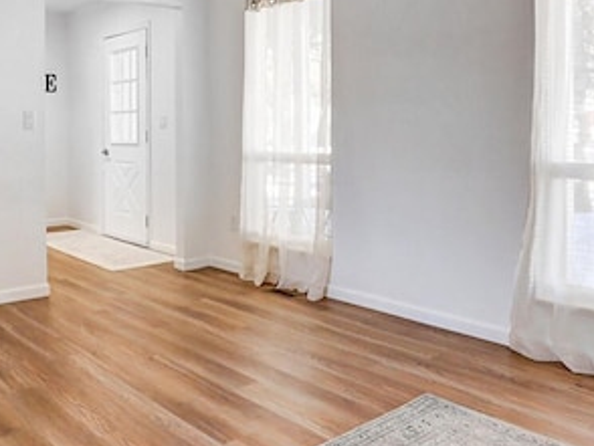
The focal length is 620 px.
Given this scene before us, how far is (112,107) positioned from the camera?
6.31 metres

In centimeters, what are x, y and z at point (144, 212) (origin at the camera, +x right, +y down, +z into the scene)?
(-152, -10, 603)

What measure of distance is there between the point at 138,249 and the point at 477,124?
352cm

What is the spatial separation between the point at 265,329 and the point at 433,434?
4.44 feet

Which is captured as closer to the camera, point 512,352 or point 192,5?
point 512,352

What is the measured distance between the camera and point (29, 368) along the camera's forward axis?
9.68ft

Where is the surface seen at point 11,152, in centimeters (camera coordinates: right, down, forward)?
(-196, -47, 394)

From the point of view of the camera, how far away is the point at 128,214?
20.5 feet

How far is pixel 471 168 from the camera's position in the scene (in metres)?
3.73

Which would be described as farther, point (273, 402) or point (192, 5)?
point (192, 5)

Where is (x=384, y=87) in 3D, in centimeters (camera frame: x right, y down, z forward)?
(52, -86, 403)

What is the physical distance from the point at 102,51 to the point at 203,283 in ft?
9.99

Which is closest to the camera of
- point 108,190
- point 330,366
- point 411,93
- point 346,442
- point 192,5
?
point 346,442

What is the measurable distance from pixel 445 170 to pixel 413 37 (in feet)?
2.69

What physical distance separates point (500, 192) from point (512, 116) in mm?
413

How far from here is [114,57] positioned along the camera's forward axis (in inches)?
241

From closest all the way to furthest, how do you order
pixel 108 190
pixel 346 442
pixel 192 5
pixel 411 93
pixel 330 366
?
pixel 346 442, pixel 330 366, pixel 411 93, pixel 192 5, pixel 108 190

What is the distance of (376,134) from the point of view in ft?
13.5

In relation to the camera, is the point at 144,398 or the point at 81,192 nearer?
the point at 144,398

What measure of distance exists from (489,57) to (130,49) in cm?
362

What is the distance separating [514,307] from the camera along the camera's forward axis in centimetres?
359

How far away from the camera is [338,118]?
14.1 feet

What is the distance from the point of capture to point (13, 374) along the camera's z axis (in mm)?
2868
